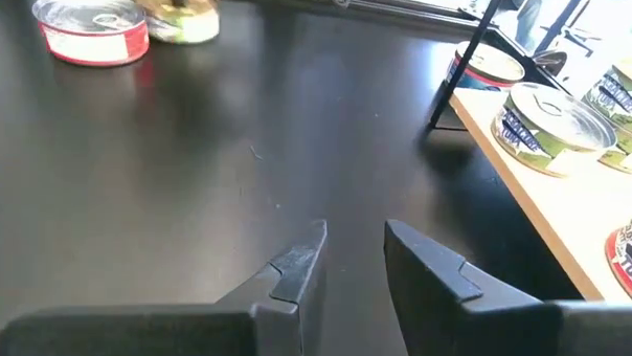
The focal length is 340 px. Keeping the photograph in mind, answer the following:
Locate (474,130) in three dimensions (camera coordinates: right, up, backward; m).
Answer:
(0.138, 0.042, -0.291)

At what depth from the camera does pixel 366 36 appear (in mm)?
486

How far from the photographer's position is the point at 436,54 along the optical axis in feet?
1.603

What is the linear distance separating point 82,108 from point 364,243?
0.245 meters

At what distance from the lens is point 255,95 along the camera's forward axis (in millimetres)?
330

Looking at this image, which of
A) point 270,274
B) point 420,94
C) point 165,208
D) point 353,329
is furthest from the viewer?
point 420,94

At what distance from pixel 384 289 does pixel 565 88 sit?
43.2 cm

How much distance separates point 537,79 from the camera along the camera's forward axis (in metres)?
0.482

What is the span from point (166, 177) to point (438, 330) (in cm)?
22.0

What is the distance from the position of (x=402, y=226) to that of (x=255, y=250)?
0.137 metres

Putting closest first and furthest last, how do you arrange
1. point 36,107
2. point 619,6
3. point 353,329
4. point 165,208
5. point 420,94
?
point 353,329 → point 165,208 → point 36,107 → point 420,94 → point 619,6

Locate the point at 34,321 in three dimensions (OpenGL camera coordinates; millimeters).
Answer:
(-30, -15, -36)

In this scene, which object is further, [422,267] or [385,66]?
[385,66]

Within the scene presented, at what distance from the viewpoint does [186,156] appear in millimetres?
260

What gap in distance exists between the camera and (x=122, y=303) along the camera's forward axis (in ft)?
0.592

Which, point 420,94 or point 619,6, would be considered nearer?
point 420,94

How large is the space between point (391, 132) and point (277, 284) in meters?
0.288

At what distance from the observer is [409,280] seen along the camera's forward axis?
8.2cm

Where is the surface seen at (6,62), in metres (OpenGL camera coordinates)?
(-0.262, 0.098, -0.296)

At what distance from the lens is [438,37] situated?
0.541 metres

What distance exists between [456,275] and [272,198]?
0.190 m

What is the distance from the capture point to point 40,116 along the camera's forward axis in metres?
0.260

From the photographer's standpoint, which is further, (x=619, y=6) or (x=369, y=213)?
(x=619, y=6)
